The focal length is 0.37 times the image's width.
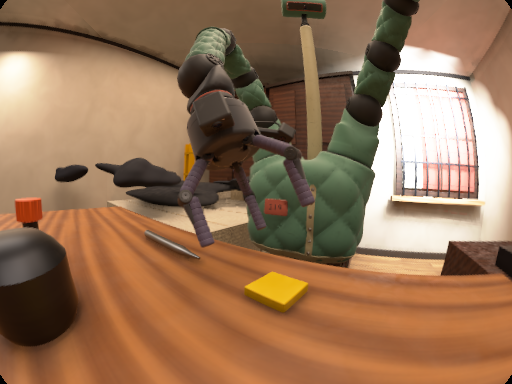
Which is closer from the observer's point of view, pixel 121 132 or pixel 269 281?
pixel 269 281

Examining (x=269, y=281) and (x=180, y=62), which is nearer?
(x=269, y=281)

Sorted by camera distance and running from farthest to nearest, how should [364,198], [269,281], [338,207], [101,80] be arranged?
[101,80], [364,198], [338,207], [269,281]

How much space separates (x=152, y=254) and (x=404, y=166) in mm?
2627

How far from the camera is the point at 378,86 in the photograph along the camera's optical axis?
0.382 m

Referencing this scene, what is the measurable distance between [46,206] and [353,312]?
7.626ft

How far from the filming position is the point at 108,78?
4.727 ft

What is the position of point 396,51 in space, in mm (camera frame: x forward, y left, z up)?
(300, -368, 368)

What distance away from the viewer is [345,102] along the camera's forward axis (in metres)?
1.562

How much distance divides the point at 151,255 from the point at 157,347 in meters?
0.194

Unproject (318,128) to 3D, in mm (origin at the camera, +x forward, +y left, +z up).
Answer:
(601, -214, 217)

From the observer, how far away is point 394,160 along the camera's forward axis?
2025mm

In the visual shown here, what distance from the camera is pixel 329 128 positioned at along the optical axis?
1.673 metres

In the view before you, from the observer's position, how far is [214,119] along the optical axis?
0.520ft

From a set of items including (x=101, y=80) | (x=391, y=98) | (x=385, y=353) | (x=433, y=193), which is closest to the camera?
(x=385, y=353)

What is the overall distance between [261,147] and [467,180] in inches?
118.16

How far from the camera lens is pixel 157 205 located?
1.407 metres

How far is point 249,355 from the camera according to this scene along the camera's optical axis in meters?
0.096

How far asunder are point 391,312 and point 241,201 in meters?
1.879

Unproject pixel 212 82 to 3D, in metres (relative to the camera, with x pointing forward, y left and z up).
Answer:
(0.206, 0.055, 0.137)

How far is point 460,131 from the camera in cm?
136.0

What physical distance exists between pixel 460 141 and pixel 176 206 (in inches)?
133.00

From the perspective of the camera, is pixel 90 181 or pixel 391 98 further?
pixel 391 98
